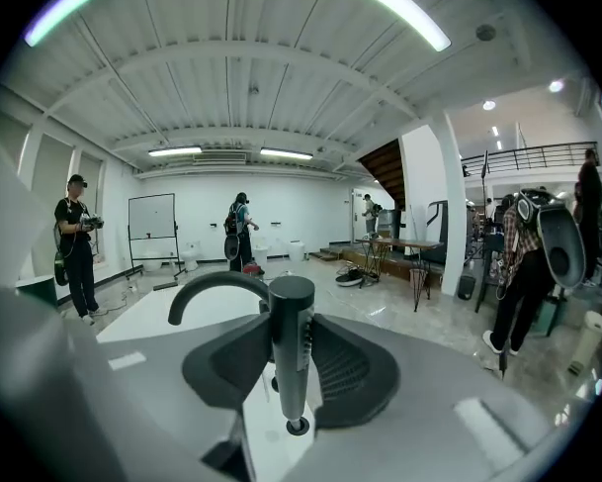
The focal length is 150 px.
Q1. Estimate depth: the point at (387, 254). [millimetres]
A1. 3122

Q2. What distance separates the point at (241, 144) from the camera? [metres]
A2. 3.091

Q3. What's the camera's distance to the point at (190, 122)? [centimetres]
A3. 195.6

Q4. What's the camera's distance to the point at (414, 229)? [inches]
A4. 95.9

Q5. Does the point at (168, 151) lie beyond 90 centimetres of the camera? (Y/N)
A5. Y.

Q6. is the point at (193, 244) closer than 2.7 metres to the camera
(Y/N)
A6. N.

